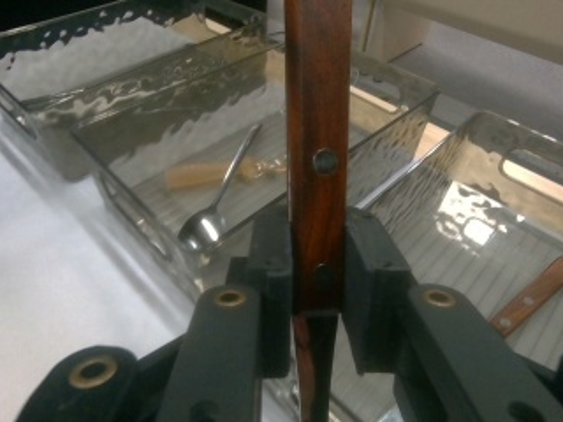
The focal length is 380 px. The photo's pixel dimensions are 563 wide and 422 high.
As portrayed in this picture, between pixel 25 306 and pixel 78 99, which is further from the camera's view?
pixel 78 99

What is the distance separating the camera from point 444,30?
2189 millimetres

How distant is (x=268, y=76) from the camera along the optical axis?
1.263 ft

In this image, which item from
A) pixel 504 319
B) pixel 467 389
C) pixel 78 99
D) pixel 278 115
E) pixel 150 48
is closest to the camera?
pixel 467 389

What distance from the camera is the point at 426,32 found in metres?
2.060

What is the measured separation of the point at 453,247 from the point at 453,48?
2.138 metres

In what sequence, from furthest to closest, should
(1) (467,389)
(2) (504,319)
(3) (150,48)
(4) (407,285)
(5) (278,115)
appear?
1. (3) (150,48)
2. (5) (278,115)
3. (2) (504,319)
4. (4) (407,285)
5. (1) (467,389)

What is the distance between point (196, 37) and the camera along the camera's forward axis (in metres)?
0.525

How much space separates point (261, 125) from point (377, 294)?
34.2 centimetres

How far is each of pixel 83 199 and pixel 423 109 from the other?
299mm

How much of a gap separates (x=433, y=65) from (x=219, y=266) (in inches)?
80.21

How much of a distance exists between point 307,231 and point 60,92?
1.498 ft

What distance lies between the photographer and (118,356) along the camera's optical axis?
59mm

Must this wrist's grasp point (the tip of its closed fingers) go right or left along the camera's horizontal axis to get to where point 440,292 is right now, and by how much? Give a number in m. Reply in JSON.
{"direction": "right", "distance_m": 0.021}

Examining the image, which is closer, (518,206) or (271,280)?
(271,280)

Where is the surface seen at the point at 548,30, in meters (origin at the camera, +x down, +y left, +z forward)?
(-0.598, -0.883, 1.263)

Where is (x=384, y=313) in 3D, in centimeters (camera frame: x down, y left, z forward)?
(2.0, -2.0, 7.3)

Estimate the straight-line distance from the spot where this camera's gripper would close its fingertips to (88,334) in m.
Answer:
0.205

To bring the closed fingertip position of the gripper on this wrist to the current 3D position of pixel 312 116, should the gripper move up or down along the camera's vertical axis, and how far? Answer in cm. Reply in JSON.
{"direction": "up", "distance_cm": 2.6}

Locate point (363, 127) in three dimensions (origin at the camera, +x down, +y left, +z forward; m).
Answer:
(-0.089, -0.088, 0.410)

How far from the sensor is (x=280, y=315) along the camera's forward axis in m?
0.072

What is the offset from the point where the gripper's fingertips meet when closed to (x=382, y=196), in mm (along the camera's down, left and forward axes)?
(-16, -56, 130)

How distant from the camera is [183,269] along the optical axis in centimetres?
23.3

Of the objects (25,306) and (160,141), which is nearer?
(25,306)

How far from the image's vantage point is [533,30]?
1.286 meters

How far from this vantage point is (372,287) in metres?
0.071

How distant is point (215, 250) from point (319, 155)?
14.2 cm
